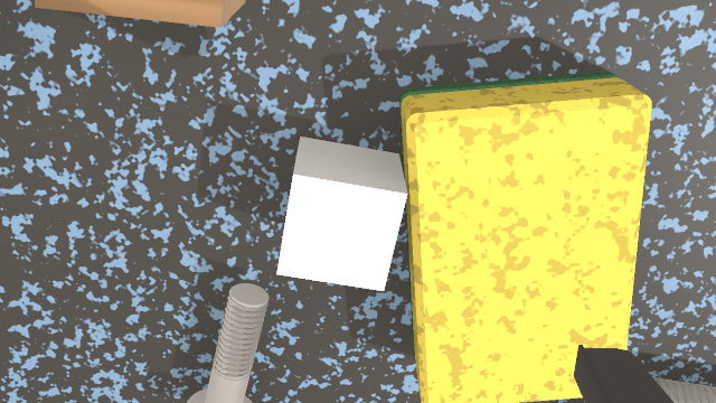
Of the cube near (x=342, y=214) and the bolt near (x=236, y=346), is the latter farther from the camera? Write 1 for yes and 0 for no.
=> 1
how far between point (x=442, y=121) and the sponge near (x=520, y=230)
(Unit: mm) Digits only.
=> 36
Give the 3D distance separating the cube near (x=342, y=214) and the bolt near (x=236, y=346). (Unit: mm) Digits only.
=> 58
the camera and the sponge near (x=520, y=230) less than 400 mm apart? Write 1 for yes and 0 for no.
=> 1
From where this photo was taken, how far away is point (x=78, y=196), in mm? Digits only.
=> 191
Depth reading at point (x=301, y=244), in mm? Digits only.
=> 167
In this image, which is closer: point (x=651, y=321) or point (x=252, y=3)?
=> point (x=252, y=3)
